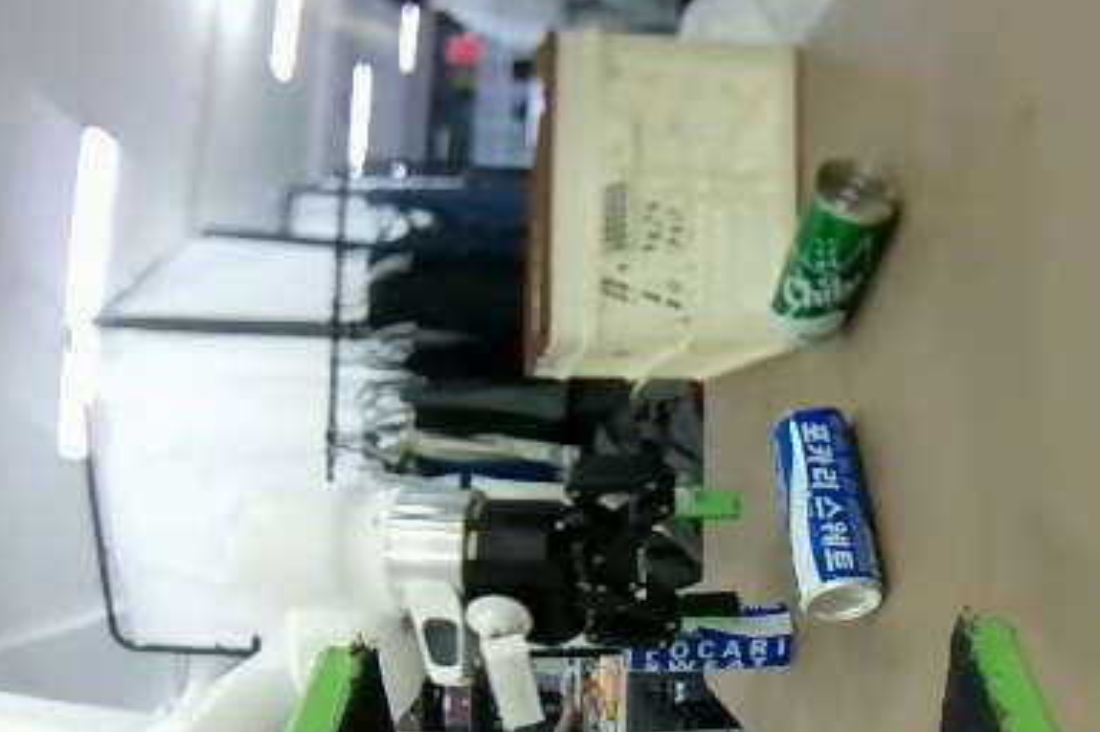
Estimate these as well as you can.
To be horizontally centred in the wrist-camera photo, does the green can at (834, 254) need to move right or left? Left
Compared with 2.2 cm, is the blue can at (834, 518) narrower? No
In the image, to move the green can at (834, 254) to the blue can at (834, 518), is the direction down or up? Down
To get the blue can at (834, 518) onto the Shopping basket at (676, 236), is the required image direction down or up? Up
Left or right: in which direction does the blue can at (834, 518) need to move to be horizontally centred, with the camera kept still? Left
